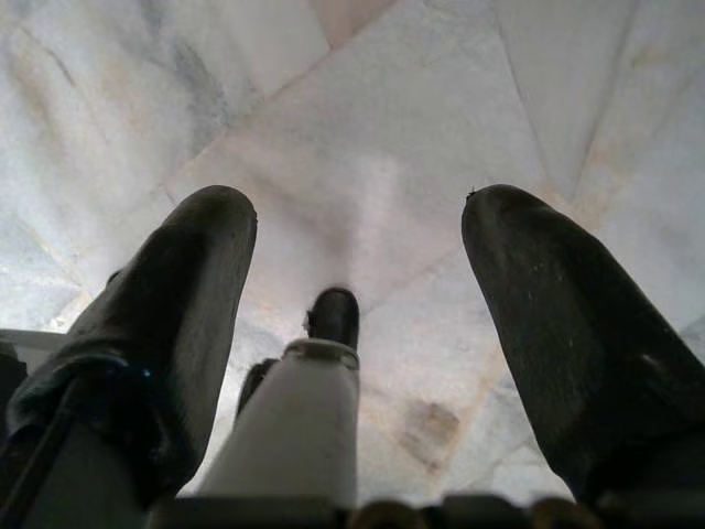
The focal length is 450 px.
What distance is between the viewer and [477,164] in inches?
24.20

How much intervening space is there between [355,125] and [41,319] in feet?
1.77

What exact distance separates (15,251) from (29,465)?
71.1cm

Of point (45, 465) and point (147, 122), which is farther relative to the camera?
point (147, 122)

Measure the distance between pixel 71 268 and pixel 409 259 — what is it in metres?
0.49

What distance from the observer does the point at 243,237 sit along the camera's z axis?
95 mm

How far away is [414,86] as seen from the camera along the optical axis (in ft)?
1.97

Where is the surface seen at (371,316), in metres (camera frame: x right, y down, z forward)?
(0.035, 0.088, 0.643)

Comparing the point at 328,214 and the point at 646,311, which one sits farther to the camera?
the point at 328,214

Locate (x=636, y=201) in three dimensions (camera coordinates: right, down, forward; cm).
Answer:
(42.3, -8.2, 62.9)

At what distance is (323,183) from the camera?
2.024ft

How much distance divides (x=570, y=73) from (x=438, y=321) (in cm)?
39.7

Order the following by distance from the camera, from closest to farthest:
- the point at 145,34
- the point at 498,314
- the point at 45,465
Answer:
the point at 45,465 < the point at 498,314 < the point at 145,34

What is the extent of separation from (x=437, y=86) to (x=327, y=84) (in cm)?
15.2

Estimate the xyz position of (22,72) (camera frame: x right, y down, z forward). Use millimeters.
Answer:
(-444, -252, 596)

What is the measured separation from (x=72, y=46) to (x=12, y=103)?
0.375 ft

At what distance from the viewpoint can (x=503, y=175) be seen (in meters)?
0.62

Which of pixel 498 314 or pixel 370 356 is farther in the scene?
pixel 370 356

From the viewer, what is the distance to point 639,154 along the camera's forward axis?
622mm

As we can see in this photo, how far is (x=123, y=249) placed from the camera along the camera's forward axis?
0.63 metres

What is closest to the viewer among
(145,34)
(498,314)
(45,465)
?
(45,465)

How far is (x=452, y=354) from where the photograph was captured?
64.7cm

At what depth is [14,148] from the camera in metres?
0.61
